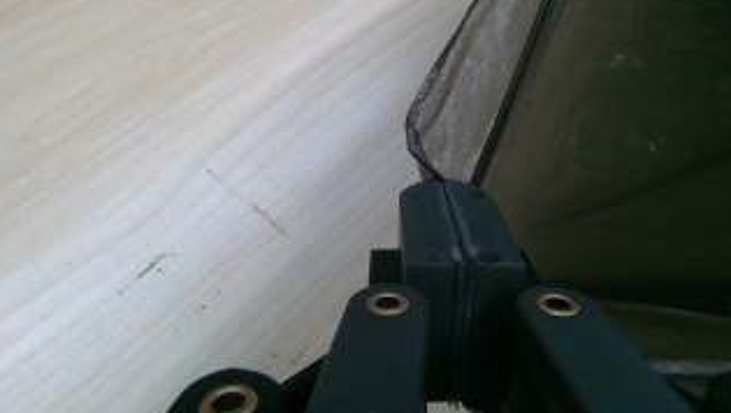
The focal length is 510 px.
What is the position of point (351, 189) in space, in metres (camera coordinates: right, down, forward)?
(-0.006, -0.008, 0.222)

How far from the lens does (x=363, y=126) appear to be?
9.36 inches

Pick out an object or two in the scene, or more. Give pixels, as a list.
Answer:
- film [486, 84]

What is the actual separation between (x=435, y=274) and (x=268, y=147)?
16.0cm

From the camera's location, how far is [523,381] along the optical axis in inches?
2.92

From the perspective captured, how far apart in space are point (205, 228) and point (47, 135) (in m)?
0.081

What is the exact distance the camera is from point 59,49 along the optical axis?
0.787ft

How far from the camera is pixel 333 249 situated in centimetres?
20.8

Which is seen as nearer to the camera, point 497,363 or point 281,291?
point 497,363

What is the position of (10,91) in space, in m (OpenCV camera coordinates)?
(-0.155, -0.050, 0.227)

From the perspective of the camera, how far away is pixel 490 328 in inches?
3.23

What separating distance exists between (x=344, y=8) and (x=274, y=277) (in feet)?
0.512

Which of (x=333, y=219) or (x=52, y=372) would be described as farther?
(x=333, y=219)

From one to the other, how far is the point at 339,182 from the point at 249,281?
0.188ft

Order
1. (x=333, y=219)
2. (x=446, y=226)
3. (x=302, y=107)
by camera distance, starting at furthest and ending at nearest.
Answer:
(x=302, y=107) → (x=333, y=219) → (x=446, y=226)

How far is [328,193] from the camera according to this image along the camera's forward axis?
0.720 ft

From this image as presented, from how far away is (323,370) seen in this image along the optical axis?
61 millimetres

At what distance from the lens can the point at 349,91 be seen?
0.246 meters
